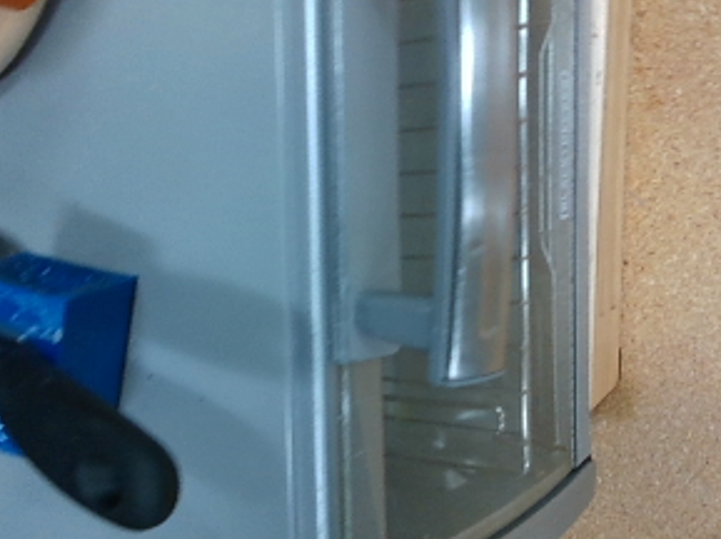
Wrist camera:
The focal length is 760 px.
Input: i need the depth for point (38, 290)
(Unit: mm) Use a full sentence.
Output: The z-distance from the camera to point (38, 290) is 217 millimetres.
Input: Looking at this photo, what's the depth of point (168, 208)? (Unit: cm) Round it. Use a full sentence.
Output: The z-distance from the camera to point (168, 208) is 24 centimetres.
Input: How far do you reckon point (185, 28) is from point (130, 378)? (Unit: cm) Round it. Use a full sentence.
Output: The distance from point (185, 28) to point (130, 378) is 11 centimetres.
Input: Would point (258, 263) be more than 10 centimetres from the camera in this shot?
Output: Yes.
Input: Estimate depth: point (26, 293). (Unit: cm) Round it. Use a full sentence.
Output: From the viewpoint of this photo, point (26, 293) is 21 centimetres away.
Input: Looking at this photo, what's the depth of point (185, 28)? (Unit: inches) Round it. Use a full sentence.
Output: The distance from the camera to point (185, 28) is 9 inches.
